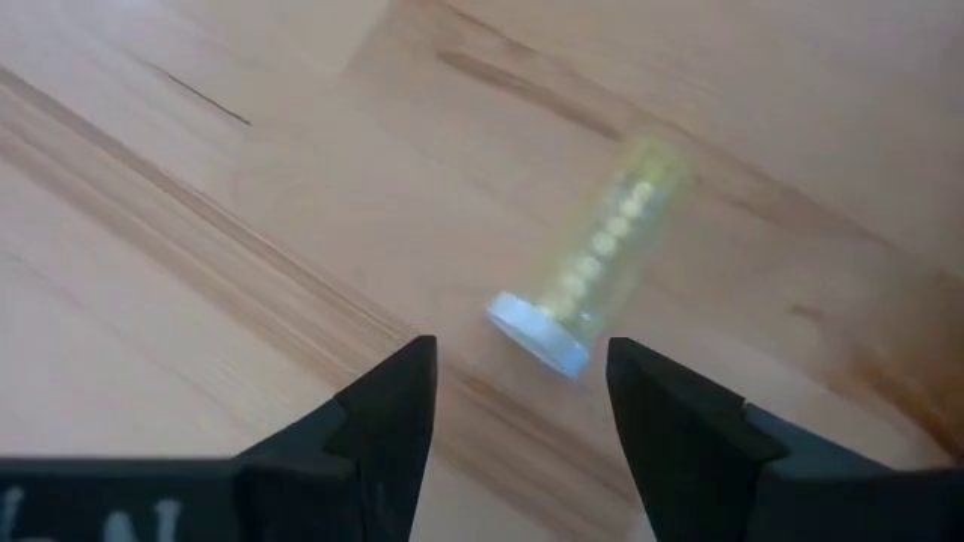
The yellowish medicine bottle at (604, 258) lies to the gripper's right.
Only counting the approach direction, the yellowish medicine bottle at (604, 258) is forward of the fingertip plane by 4 cm.
